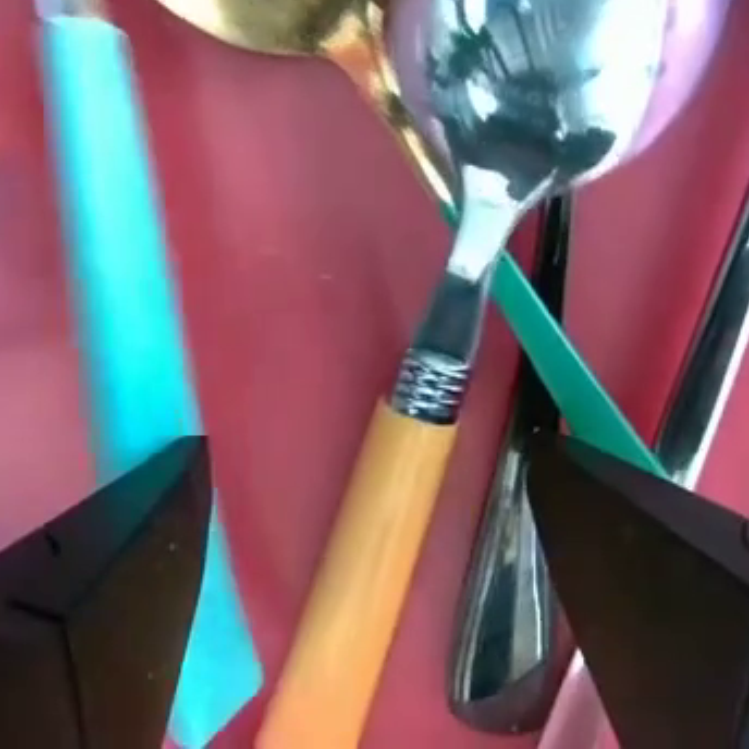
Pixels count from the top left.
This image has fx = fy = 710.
**If I'm the end effector, what's the offset to the spoon @ column 536, row 75 from my fingertips? Reply in plain English.**
My fingers reach the spoon @ column 536, row 75 once I move 1.5 centimeters to the right, 5.7 centimeters up and 0.6 centimeters back.

